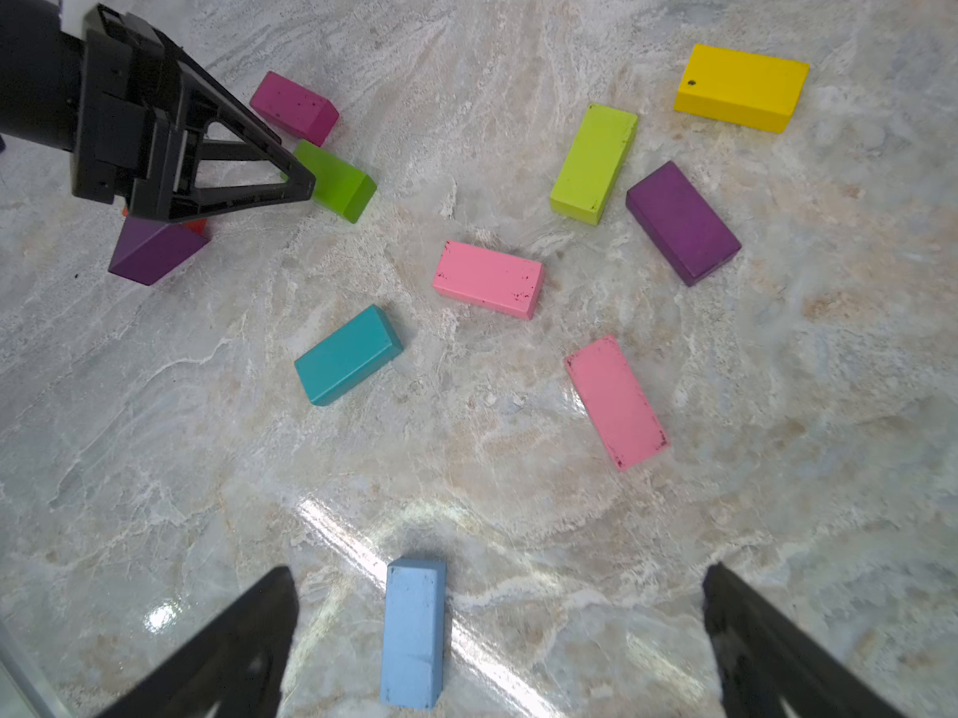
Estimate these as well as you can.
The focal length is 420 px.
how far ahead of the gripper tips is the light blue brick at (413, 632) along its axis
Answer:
0.066 m
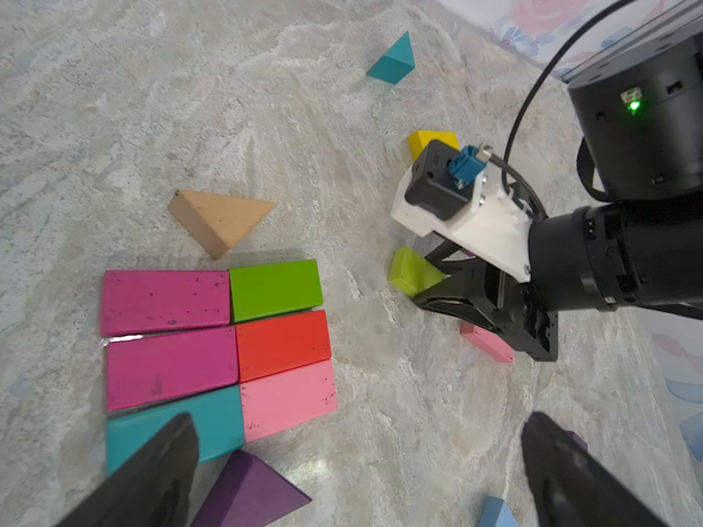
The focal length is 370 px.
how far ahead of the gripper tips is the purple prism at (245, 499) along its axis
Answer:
0.039 m
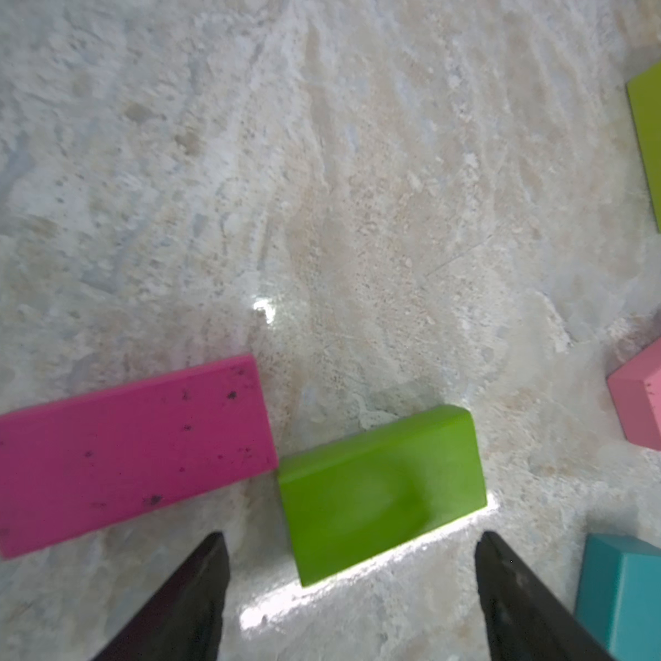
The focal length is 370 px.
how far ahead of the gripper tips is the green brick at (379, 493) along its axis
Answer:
0.011 m
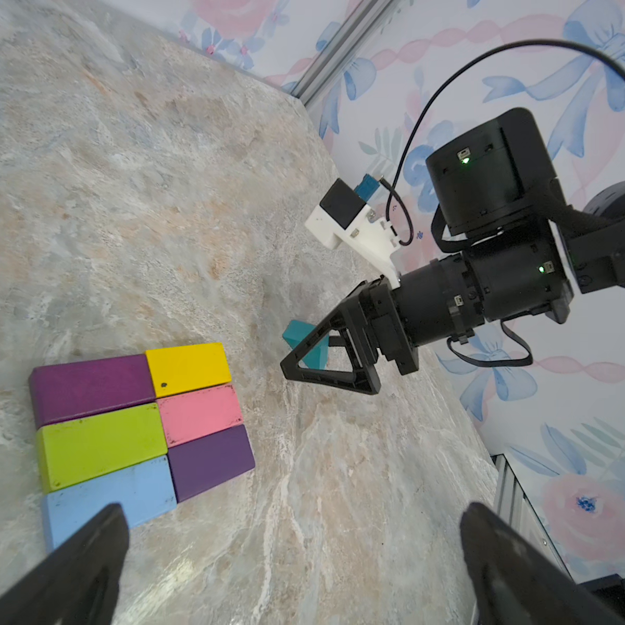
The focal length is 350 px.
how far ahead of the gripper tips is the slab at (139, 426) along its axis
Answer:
0.094 m
